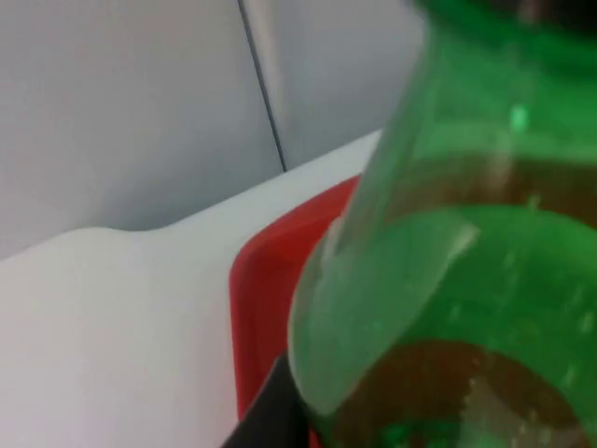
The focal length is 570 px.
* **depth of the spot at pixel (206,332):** 28.2 centimeters
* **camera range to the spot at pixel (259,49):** 30.5 centimeters
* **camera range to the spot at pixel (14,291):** 31.7 centimeters
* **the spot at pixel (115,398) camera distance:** 27.0 centimeters
